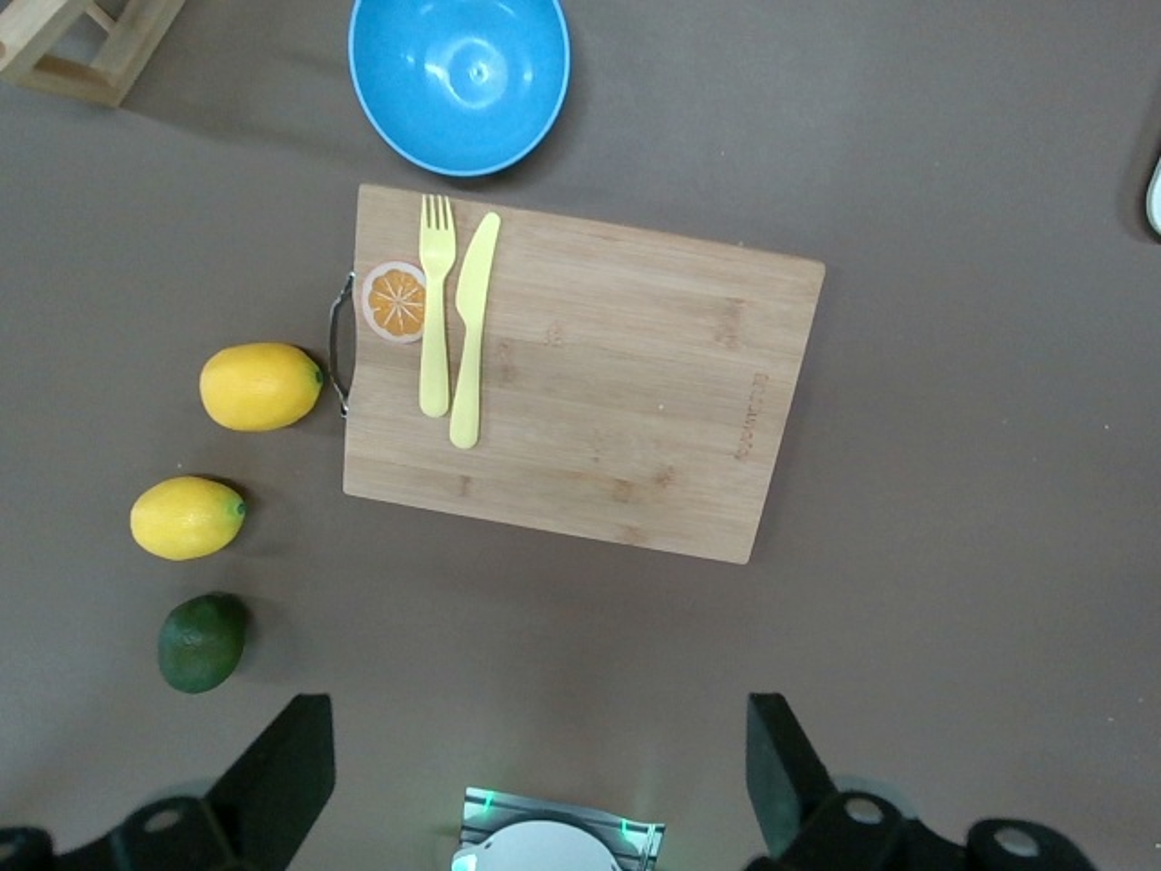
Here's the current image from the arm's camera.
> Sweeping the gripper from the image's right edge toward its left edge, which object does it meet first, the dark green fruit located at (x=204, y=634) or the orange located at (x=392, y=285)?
the orange
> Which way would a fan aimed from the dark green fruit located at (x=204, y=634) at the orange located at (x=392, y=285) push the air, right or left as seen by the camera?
right
